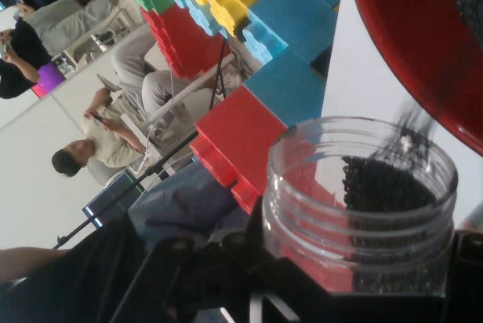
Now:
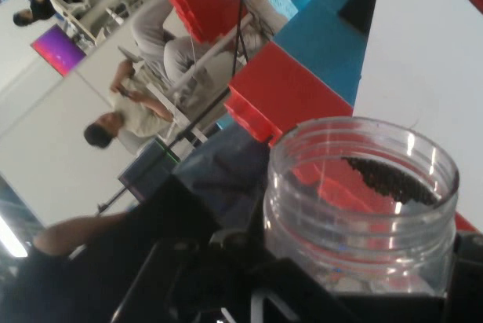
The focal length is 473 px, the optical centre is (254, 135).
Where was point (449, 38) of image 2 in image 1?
[398, 108]
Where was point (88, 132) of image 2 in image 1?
[56, 159]
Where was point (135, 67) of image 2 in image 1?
[112, 96]
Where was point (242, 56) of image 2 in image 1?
[221, 94]
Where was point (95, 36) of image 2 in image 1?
[77, 61]
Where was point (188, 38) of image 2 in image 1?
[168, 72]
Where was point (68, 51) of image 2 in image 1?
[49, 74]
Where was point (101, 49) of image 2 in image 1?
[81, 74]
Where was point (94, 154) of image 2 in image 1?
[60, 183]
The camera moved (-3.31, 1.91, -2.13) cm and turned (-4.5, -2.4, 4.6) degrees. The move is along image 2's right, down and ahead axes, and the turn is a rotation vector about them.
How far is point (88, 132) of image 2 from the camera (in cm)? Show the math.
In image 1: (56, 159)
Lens distortion: small
Corrected for the turn = (56, 159) rotated by (4.5, 2.4, -4.6) degrees = (80, 136)
Parallax in x = 80 - 88 = -8 px, too small to triangulate
Depth by eye ~ 275.9 cm
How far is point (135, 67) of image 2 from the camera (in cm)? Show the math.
In image 1: (112, 96)
Lens distortion: small
Corrected for the turn = (112, 96) rotated by (4.5, 2.4, -4.6) degrees = (128, 70)
Parallax in x = 128 - 135 = -7 px, too small to triangulate
Depth by eye ~ 299.9 cm
